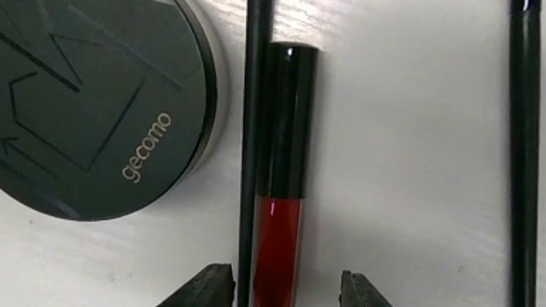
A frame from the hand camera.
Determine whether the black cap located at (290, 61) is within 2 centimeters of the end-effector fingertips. no
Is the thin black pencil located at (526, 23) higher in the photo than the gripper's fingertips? Yes.
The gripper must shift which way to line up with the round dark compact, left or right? The round dark compact? left.
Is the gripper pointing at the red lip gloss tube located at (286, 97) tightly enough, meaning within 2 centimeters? no
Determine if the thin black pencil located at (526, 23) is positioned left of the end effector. no
